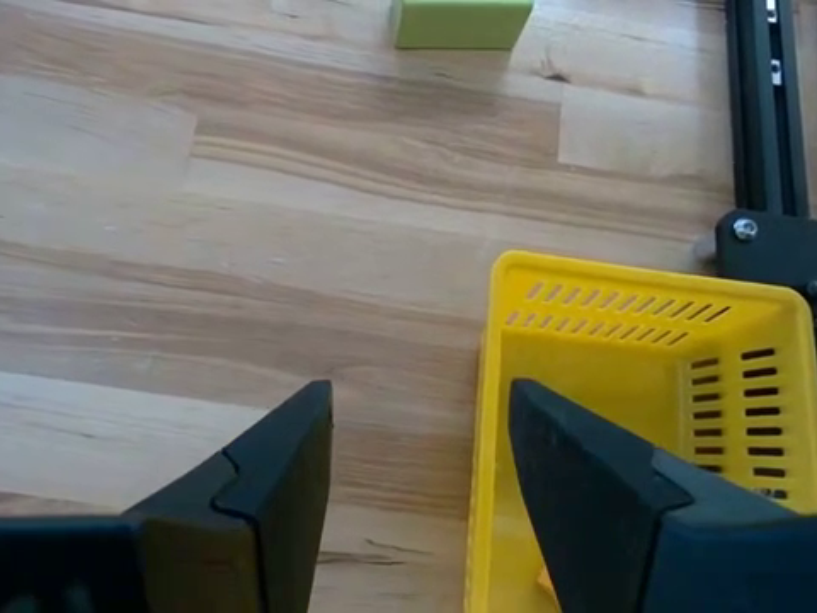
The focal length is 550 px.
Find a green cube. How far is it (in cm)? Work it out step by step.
Position in the image: (453, 28)
Endpoints: (392, 24), (523, 24)
Apparent size = 523 - 392 = 131 px
Actual size ≈ 6.2 cm
Depth = focal length × actual size / apparent size = 550 × 6.2 / 131 = 26.0 cm
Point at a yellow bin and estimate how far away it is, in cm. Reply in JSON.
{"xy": [676, 349], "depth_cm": 23.6}
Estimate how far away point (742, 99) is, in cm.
27.3
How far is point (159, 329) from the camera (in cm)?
23.1
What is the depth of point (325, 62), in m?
0.269
